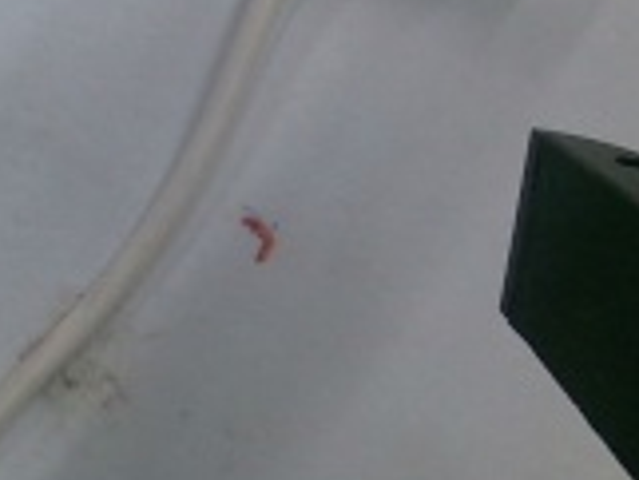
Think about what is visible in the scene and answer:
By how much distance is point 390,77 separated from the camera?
20.8 cm

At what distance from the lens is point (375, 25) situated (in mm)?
209

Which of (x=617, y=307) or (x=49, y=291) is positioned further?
(x=49, y=291)

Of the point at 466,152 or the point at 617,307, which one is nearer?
the point at 617,307

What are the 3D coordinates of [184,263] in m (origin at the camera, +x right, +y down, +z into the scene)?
(-0.031, 0.006, 0.199)

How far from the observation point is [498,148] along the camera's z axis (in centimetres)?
20.9

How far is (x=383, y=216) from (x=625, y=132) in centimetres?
5.7

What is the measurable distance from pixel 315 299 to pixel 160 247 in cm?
3.7

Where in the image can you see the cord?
(156, 232)

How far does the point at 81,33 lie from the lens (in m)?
0.203

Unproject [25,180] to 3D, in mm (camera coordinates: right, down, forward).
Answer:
(-70, -14, 198)

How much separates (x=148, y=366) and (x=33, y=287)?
0.033 metres

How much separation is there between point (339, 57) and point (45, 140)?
0.239ft

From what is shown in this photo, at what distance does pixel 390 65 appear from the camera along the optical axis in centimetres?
20.9

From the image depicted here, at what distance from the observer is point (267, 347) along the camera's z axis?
0.199 metres

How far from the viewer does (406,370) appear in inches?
7.93

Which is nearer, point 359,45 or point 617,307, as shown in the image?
point 617,307

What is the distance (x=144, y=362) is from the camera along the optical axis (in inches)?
7.70
